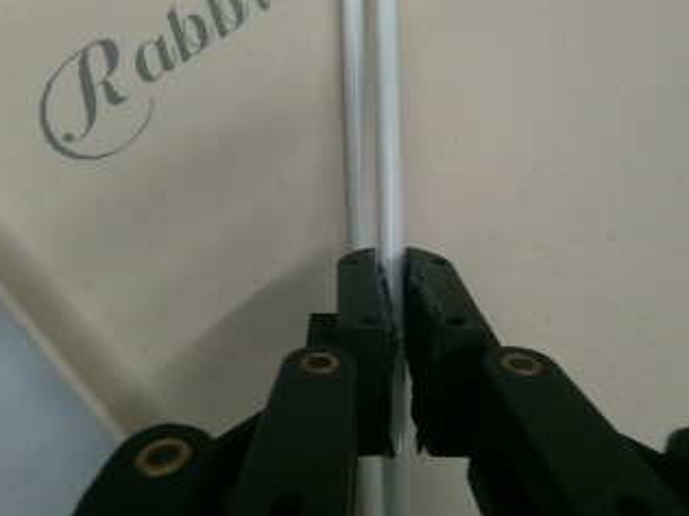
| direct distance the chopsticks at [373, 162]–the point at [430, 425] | 7.9 centimeters |
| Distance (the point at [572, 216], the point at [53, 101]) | 15.0 centimeters |
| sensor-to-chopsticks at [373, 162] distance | 13.3 centimeters |
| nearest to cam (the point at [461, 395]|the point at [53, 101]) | The point at [461, 395] |
